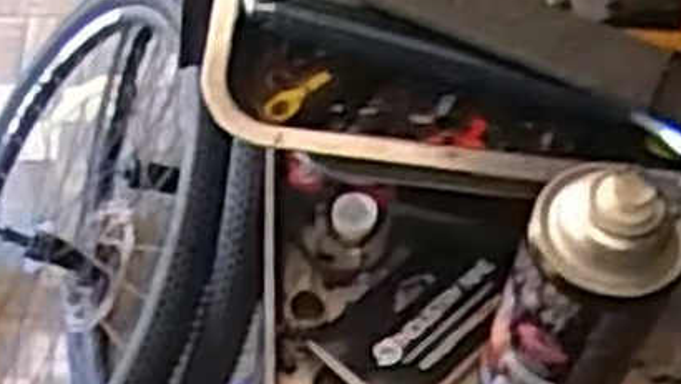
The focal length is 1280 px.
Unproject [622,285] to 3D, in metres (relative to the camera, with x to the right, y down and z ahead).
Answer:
(0.112, 0.037, 0.529)

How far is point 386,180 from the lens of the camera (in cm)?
69.8

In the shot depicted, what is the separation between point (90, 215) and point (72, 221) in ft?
0.08

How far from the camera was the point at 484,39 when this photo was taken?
2.137 ft

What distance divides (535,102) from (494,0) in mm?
57

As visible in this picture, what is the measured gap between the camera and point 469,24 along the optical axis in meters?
0.66

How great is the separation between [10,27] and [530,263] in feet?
4.87

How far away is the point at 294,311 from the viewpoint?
0.67m

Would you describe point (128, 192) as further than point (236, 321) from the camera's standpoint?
Yes

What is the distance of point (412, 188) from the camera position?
27.32 inches

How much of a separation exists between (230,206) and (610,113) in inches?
20.50

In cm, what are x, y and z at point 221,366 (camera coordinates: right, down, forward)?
(-10.6, 15.6, 114.5)

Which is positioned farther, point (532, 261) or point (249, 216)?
point (249, 216)

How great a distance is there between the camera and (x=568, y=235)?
536 millimetres

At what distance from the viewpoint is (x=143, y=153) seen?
1.39 meters

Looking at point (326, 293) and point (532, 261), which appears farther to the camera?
point (326, 293)

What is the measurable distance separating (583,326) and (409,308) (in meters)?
0.14

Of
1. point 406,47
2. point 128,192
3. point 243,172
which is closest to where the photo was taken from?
point 406,47

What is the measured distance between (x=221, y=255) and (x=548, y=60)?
544 mm

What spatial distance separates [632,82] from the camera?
65.0 centimetres

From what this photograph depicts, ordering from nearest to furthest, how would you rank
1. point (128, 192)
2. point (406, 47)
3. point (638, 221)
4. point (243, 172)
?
point (638, 221) → point (406, 47) → point (243, 172) → point (128, 192)

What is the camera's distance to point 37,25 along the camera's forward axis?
1908 millimetres

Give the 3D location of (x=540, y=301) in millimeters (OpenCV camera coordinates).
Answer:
(84, 46, 555)
